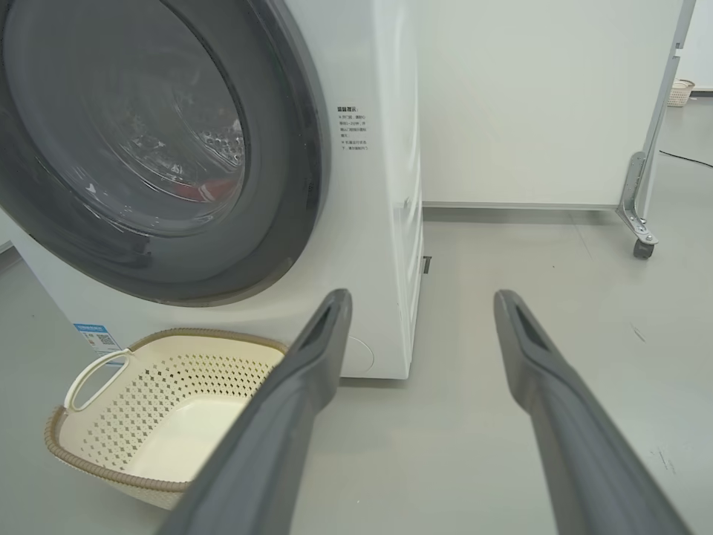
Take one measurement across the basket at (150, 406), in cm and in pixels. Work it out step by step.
Physical size ≈ 24.7 cm
Endpoints: (98, 477), (207, 329)
Size in the image = √((207 − 98)² + (477 − 329)²) = 184 px
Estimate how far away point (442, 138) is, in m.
0.978
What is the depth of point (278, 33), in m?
0.331
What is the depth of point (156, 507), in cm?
50.1
